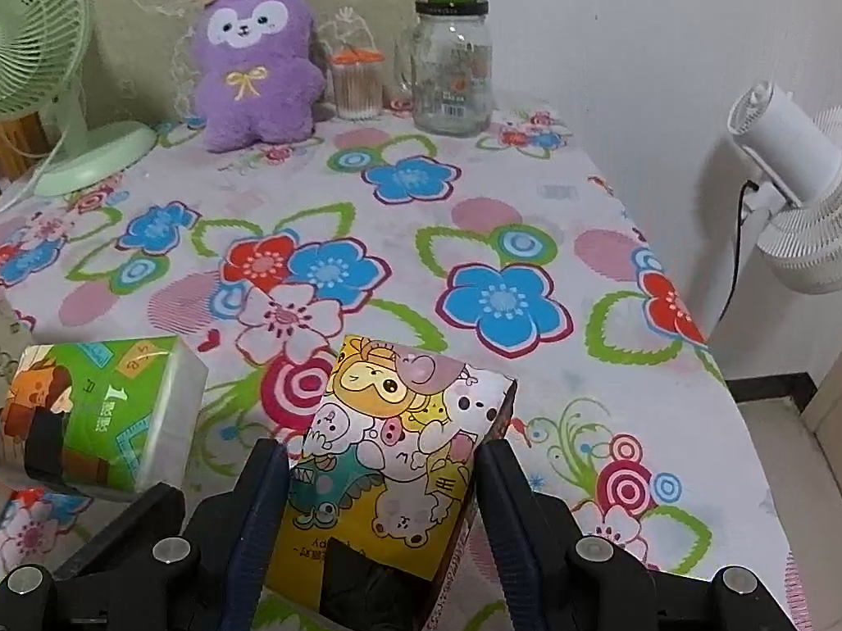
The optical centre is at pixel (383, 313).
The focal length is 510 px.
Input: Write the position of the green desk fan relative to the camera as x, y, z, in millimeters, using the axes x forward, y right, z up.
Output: [302, -349, 290]
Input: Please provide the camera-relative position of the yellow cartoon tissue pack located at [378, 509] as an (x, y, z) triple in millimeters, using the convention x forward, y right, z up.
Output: [113, -1, -43]
